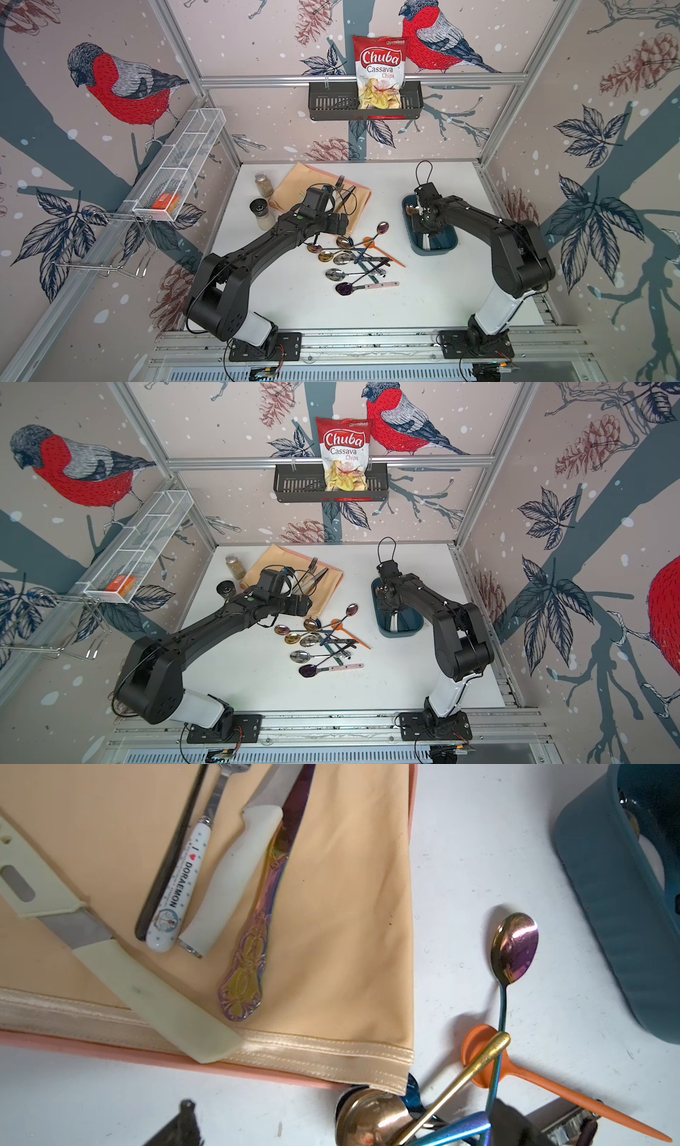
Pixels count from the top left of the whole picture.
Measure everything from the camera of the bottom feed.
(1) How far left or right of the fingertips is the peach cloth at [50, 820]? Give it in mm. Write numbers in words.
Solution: one hundred eighty-three millimetres left
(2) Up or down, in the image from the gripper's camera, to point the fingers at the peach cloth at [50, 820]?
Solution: up
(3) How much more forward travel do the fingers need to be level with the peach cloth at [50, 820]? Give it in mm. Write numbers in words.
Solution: one hundred forty-one millimetres
